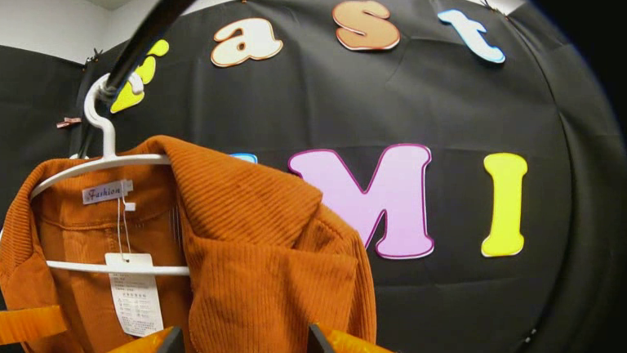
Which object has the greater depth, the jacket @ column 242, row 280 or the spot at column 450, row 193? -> the spot at column 450, row 193
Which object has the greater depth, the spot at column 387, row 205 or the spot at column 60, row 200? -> the spot at column 387, row 205
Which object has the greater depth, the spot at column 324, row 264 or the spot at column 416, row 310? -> the spot at column 416, row 310
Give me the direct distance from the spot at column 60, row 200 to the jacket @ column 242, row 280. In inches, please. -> 7.6 inches
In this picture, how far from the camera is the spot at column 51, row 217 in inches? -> 5.7 inches
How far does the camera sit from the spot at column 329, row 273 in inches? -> 6.3 inches
